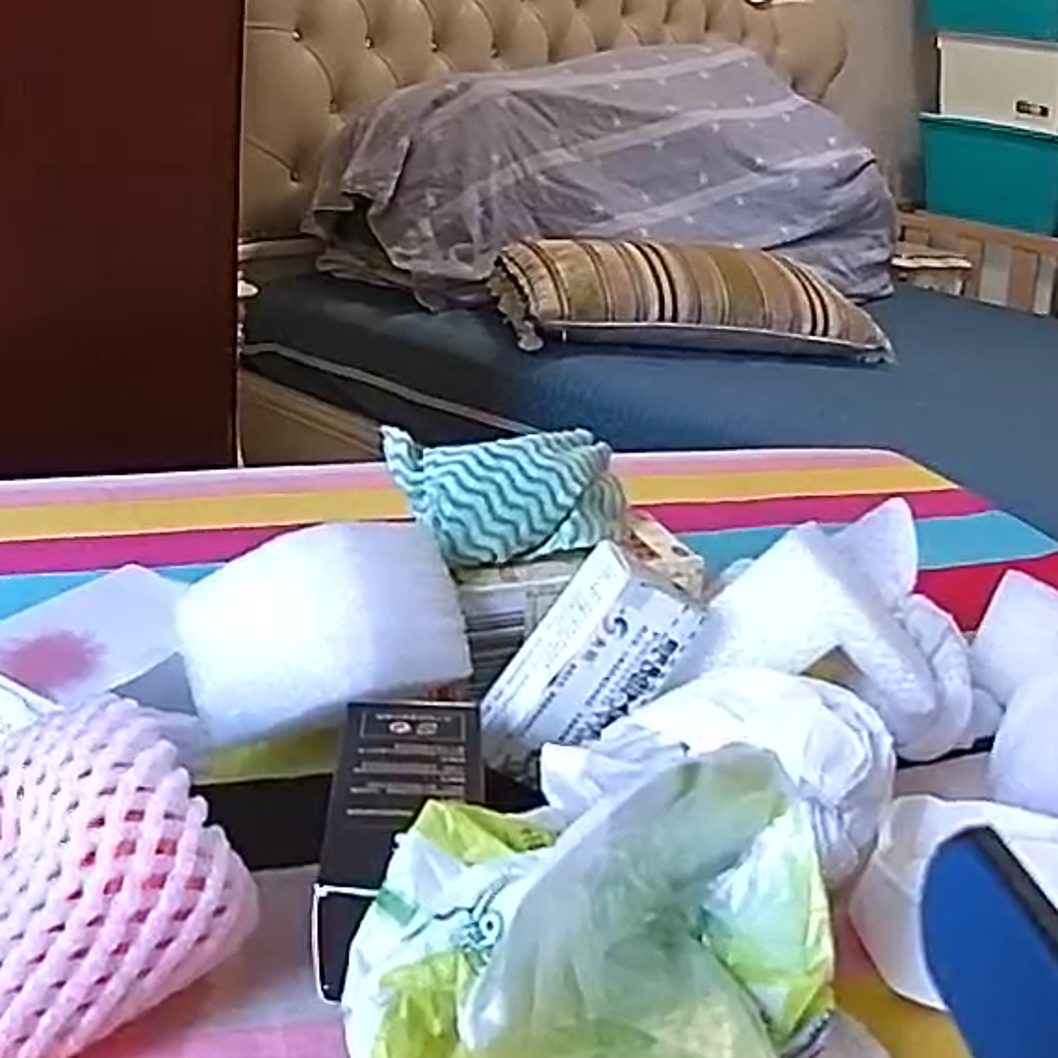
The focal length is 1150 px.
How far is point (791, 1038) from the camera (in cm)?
19.3
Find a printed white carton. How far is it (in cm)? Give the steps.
Location: (583, 656)
Opposite edges: (524, 761), (670, 571)
Apparent size = √((670 - 524)² + (761 - 571)²) = 240 px
Actual size ≈ 7.2 cm
Distance = focal length × actual size / apparent size = 1150 × 7.2 / 240 = 34.5 cm
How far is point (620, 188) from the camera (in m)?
1.998
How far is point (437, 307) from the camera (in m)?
1.846
